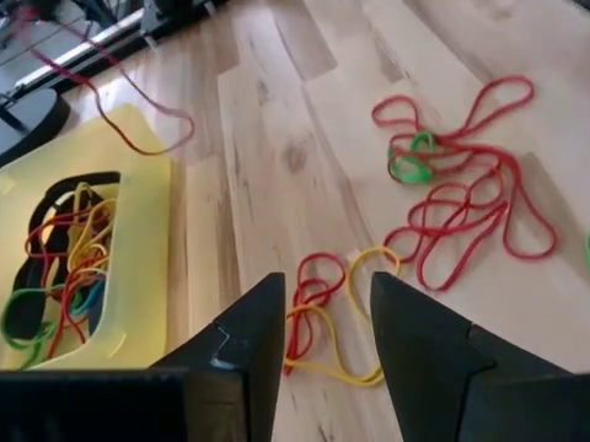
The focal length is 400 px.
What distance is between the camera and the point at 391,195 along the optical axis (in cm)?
27.0

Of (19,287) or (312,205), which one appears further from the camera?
(19,287)

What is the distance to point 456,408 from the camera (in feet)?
0.203

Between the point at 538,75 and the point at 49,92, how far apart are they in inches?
25.29

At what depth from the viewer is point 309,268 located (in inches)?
10.33

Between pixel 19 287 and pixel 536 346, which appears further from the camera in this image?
pixel 19 287

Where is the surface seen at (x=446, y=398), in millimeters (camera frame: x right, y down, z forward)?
(25, 29, 65)

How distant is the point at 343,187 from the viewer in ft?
0.959

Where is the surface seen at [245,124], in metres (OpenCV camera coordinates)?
(-0.049, -0.094, 0.392)

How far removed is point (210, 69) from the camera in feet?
1.616

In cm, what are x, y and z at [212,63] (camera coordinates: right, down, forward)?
(-10.4, -19.8, 50.0)

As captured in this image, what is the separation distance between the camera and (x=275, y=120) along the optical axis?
0.375 meters

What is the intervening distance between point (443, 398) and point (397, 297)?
2.5 cm

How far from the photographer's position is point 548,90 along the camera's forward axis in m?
0.268

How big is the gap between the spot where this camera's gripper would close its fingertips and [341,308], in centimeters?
13.1

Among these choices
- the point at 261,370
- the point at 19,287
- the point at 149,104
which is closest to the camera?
the point at 261,370

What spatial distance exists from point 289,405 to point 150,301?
12.2 centimetres

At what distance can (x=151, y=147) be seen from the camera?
37.2 centimetres

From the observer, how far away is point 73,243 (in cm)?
35.7

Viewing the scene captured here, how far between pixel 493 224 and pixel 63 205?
0.384m

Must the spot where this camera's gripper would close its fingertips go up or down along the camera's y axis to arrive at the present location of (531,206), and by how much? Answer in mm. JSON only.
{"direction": "up", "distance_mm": 28}

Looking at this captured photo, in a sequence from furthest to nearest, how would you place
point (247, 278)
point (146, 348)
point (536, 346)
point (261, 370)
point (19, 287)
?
point (19, 287), point (247, 278), point (146, 348), point (536, 346), point (261, 370)

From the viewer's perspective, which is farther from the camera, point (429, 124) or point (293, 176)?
point (293, 176)

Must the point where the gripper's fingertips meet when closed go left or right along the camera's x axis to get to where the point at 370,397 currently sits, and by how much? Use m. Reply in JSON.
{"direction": "right", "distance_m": 0.027}

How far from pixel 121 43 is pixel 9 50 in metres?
5.063

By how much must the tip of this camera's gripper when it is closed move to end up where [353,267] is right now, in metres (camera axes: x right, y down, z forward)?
(0.025, 0.009, 0.139)

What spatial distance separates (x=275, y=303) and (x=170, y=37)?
0.633m
